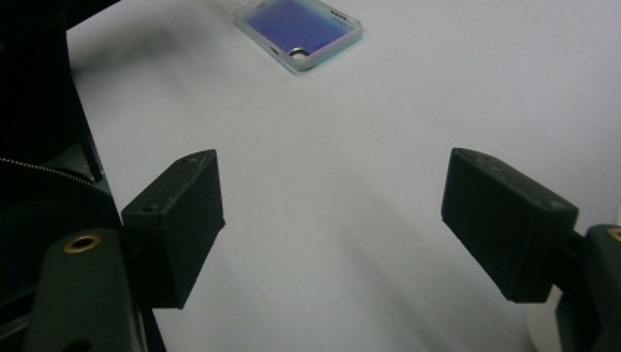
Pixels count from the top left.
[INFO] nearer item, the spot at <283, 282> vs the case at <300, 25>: The spot at <283, 282>
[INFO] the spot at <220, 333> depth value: 16.6 cm
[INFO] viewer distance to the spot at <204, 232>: 8.9 cm
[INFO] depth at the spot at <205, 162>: 9.3 cm
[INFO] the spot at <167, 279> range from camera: 7.3 cm
